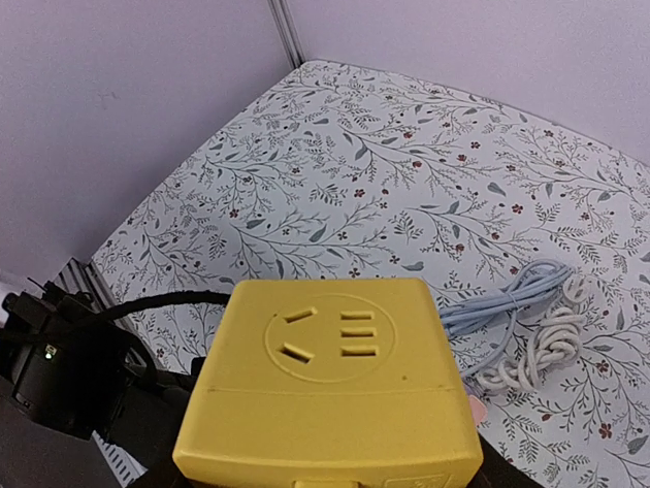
Operator: I want to know how far the surface at (598, 337) is from the camera. (in cm) Digits only.
Robot: 31.9
Operator: I want to know how far the surface at (510, 169) is from the camera. (in cm) Digits only.
Robot: 48.4
Operator: I want to know how far the surface at (612, 253) is from the camera. (in cm) Digits only.
Robot: 36.7
Operator: I want to know how far the surface at (452, 145) is from the camera. (in cm) Digits only.
Robot: 53.8
Operator: I want to know how far the surface at (338, 37) is from the camera. (in cm) Digits only.
Robot: 71.1
